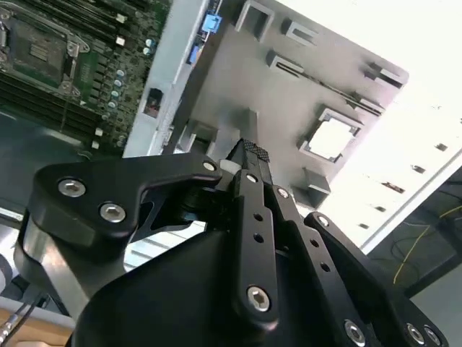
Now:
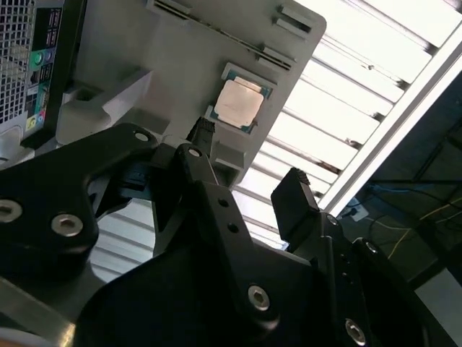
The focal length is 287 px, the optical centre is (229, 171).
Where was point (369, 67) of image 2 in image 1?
[438, 107]
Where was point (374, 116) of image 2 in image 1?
[437, 146]
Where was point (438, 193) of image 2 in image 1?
[459, 192]
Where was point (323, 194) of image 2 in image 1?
[385, 209]
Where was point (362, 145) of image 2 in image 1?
[424, 170]
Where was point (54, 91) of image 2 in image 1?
[177, 129]
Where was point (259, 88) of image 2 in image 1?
[349, 128]
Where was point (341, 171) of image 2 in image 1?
[404, 191]
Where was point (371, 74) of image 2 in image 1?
[440, 115]
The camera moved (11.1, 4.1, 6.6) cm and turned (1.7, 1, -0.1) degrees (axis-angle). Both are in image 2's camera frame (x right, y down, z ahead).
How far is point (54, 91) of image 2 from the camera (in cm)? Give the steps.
In image 1: (177, 129)
Lens distortion: small
Without the rotation = (177, 129) rotated by (-1.7, -1, 0.1) degrees = (172, 137)
Disparity in x = 172 − 54 = 118 px
Pixels from centre = 172 − 229 = -57 px
Depth = (focal length × move right − pixels from centre × move ahead) / disparity = (287 × 11.1 − (-57) × 6.6) / 118 = (3185.7 − (-376.2)) / 118 = 3561.9 / 118 = 30.2 cm
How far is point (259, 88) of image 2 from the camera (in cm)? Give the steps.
In image 1: (349, 128)
Lens distortion: small
Without the rotation = (349, 128) rotated by (-1.7, -1, 0.1) degrees = (343, 137)
Disparity in x = 343 − 259 = 84 px
Pixels from centre = 343 − 229 = 114 px
Depth = (focal length × move right − pixels from centre × move ahead) / disparity = (287 × 11.1 − 114 × 6.6) / 84 = (3185.7 − 752.4) / 84 = 2433.3 / 84 = 29.0 cm
